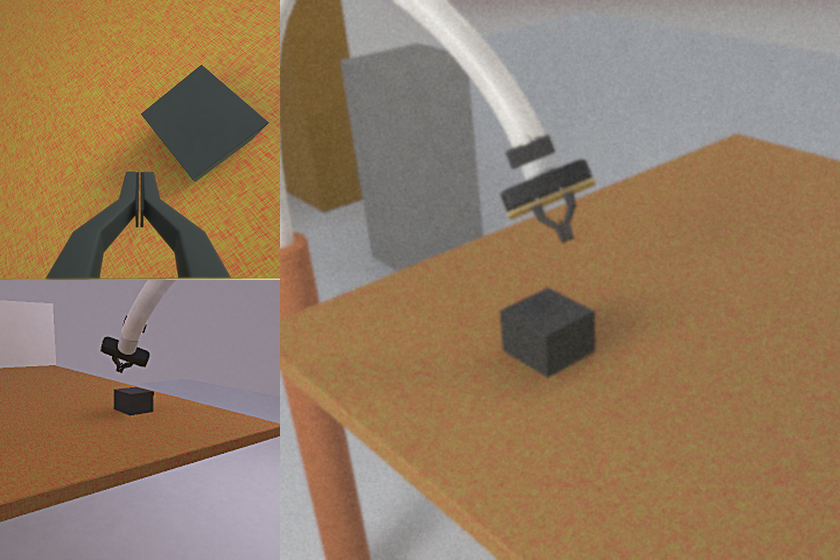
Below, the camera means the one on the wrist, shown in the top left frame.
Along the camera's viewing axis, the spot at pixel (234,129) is 166 millimeters out.
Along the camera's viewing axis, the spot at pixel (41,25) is 421 millimeters out.
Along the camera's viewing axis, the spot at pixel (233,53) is 252 millimeters out.
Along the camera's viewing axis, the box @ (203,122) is 177 millimeters out.
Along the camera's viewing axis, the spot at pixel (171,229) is 78 millimeters out.
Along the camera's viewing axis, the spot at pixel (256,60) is 239 millimeters out.
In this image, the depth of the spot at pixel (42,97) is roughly 358 millimeters.
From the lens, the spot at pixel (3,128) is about 372 millimeters away.
